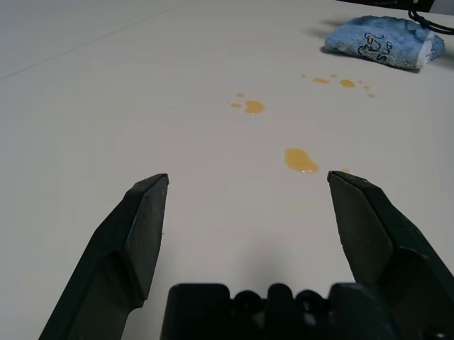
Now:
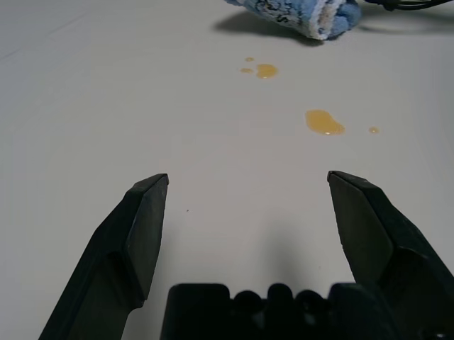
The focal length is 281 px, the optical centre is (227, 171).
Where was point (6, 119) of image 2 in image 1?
[24, 114]
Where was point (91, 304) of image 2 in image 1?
on the gripper
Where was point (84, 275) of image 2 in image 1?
on the gripper
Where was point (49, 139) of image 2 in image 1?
[64, 136]
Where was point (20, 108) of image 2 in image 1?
[39, 105]
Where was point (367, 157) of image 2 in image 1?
hidden
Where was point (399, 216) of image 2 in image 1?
on the gripper
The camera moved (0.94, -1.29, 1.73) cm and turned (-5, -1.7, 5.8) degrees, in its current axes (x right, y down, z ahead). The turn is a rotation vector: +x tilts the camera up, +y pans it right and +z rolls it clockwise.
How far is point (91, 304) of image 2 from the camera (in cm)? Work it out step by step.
Match in image 1: it moves with the camera, so can't triangulate
Estimated depth ≈ 6.8 cm
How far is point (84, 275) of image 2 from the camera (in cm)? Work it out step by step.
Match in image 1: it moves with the camera, so can't triangulate
Estimated depth ≈ 7.0 cm
